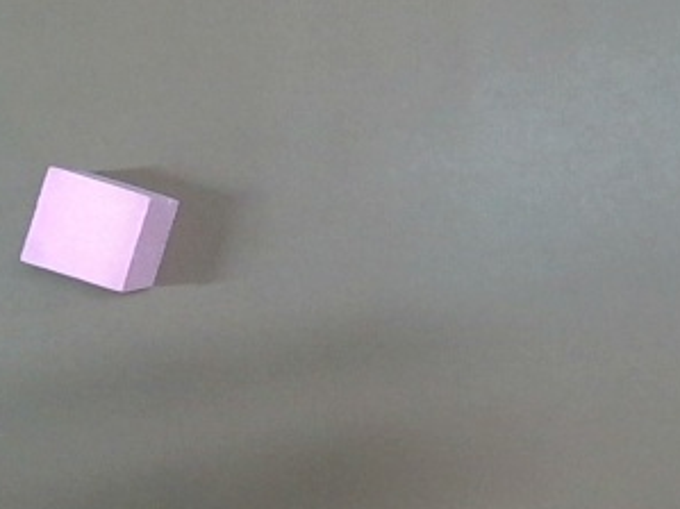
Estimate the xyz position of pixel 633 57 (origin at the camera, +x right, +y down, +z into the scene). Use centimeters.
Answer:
(19.1, -12.8, 55.6)

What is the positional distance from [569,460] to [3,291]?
0.389 meters

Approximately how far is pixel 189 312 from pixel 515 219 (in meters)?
0.222

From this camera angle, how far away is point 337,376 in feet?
1.917

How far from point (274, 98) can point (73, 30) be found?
13.7 centimetres

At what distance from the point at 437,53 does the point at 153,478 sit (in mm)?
337

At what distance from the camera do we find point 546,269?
22.29 inches

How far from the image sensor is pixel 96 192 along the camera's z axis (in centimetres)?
53.8

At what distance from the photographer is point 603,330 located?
562 mm

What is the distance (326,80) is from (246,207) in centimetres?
9.8

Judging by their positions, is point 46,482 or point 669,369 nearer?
point 669,369

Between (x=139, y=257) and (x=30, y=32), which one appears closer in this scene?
(x=139, y=257)

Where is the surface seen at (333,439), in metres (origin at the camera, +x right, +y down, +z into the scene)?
(-0.003, 0.123, 0.586)

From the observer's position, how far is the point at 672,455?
558 mm

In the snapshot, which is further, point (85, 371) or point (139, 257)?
point (85, 371)

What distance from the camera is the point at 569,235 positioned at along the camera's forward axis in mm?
564

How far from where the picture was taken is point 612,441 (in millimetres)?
563

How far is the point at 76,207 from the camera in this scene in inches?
21.27

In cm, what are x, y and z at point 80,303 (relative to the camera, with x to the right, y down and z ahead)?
(-16.8, 3.2, 60.4)

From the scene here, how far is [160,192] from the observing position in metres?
0.596

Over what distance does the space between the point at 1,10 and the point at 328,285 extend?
0.909 feet
